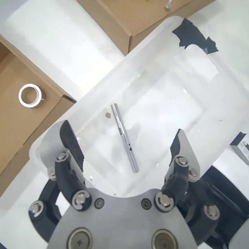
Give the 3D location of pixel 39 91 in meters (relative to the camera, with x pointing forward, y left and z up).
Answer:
(0.225, 0.183, 0.072)

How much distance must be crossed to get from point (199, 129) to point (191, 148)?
0.646 ft

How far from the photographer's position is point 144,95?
0.834 feet

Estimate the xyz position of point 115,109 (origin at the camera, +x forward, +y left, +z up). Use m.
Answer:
(0.239, 0.019, 0.032)

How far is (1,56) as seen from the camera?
0.22m

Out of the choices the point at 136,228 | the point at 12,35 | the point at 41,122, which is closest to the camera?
the point at 136,228

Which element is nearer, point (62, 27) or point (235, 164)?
point (62, 27)

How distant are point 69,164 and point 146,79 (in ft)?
0.77

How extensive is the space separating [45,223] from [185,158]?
10.1cm

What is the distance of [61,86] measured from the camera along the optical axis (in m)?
0.24

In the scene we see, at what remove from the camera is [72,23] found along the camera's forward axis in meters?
0.24

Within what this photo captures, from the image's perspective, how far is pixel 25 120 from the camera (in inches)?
9.13

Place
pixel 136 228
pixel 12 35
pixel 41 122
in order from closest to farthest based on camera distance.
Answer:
pixel 136 228, pixel 41 122, pixel 12 35

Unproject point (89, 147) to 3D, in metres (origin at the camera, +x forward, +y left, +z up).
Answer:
(0.240, 0.076, -0.050)

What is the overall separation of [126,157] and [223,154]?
0.23m

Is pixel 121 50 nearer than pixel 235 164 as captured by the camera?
Yes

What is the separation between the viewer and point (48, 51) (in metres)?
0.23

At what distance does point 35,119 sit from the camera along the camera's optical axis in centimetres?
23.5

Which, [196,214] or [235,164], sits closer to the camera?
[196,214]

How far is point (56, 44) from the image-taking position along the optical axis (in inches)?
9.35

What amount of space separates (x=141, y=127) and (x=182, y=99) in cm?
11.5

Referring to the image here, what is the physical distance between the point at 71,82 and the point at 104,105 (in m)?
0.09

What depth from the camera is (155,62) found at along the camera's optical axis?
260 millimetres
